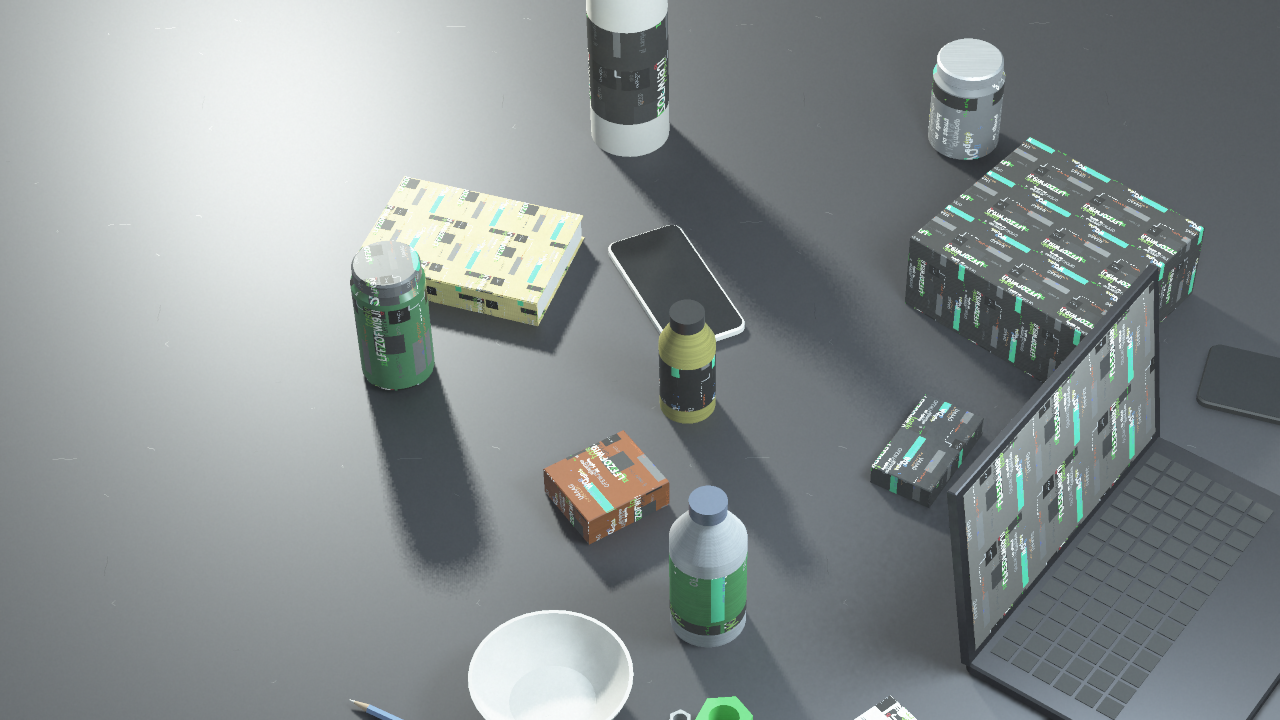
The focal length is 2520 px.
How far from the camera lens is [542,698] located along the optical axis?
1.97 m

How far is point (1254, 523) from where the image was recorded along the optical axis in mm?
2069

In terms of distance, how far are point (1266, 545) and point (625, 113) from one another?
73.0 centimetres

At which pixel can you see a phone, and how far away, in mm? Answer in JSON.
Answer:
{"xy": [672, 278], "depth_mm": 2291}

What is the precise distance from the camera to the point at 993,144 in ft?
7.89

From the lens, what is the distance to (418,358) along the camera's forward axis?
7.170 ft

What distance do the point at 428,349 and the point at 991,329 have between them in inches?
19.42

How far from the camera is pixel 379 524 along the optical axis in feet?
6.90

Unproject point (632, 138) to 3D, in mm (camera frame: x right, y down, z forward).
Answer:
(-7, -212, 2406)

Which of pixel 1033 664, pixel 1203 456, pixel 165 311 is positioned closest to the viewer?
pixel 1033 664

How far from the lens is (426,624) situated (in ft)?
6.65

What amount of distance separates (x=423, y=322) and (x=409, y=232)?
170 millimetres

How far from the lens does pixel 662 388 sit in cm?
216.3

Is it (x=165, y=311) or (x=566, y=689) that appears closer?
(x=566, y=689)

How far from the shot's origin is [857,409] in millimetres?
2184

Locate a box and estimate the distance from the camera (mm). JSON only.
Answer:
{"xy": [927, 450], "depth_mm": 2120}

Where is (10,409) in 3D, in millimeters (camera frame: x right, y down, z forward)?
(-551, 43, 2202)

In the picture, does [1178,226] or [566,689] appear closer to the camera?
[566,689]

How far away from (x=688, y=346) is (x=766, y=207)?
11.61 inches
